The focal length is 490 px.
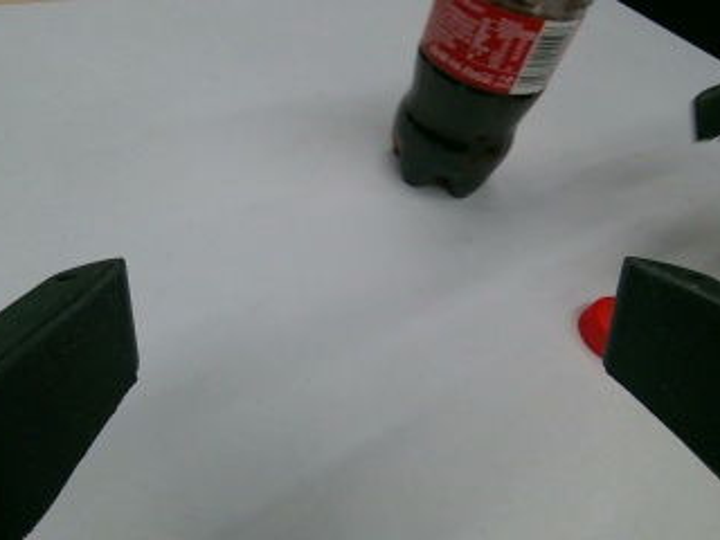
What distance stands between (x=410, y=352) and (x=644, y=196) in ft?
0.671

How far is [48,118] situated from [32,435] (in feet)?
0.754

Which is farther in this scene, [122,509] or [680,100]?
[680,100]

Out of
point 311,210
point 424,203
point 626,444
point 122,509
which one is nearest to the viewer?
point 122,509

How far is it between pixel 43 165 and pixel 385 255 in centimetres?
16.4

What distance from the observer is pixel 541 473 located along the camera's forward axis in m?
0.181

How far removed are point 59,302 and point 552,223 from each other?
0.253 m

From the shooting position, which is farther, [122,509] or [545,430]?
[545,430]

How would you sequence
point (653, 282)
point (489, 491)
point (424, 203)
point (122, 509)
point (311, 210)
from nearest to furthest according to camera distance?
point (653, 282) → point (122, 509) → point (489, 491) → point (311, 210) → point (424, 203)

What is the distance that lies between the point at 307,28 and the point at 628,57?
0.958 ft

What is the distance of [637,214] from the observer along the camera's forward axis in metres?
0.295

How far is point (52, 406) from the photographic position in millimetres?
66

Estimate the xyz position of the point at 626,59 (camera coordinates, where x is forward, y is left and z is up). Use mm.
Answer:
(439, -235, 186)

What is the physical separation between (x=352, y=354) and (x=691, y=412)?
127mm

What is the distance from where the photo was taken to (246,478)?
15.7 cm

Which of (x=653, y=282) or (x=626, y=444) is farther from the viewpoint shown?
(x=626, y=444)

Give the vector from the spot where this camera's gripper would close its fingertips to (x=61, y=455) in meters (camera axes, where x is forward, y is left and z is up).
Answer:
(-0.043, 0.048, -0.025)

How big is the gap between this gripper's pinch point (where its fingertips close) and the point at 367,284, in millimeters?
105

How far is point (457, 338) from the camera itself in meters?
0.210

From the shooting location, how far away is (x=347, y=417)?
17.7 centimetres

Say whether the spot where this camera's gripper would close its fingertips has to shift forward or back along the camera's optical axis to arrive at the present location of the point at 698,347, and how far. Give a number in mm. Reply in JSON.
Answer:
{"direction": "back", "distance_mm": 33}

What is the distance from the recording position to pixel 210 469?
15.5 centimetres

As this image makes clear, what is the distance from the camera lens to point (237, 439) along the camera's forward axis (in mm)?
163

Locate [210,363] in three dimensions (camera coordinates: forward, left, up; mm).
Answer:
(178, 55, -34)

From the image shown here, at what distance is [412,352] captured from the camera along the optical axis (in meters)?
0.201

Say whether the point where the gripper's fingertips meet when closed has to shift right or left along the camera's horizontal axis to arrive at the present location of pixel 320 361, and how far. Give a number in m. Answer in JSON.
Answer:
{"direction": "left", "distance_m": 0.020}

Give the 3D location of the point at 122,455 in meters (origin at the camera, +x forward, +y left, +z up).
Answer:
(0.152, 0.076, -0.059)
